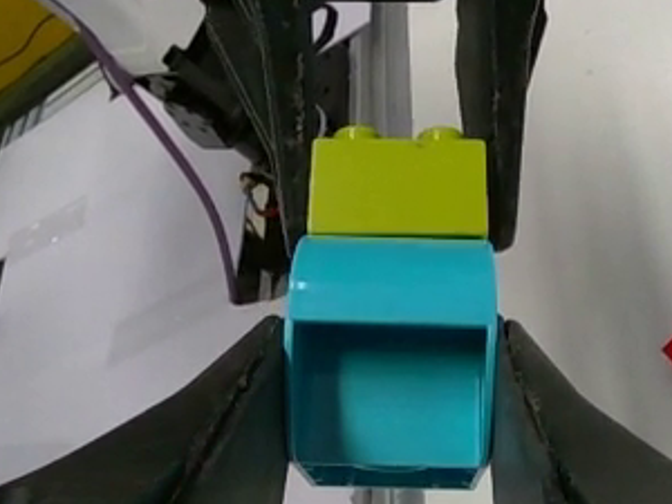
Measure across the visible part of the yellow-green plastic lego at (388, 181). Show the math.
Physical size ≈ 3.0 cm
Endpoints: (312, 180), (485, 183)
Size in the image = √((485 - 312)² + (183 - 180)²) = 173 px
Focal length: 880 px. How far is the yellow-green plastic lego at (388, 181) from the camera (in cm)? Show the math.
Distance from the camera = focal length · physical size / size in the image = 880 · 3.0 / 173 = 15.3 cm
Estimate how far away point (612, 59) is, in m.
0.524
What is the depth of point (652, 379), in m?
0.407
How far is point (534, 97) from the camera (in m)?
0.551
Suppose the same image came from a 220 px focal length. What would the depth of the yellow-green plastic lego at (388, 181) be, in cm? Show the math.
Distance from the camera = focal length · physical size / size in the image = 220 · 3.0 / 173 = 3.8 cm
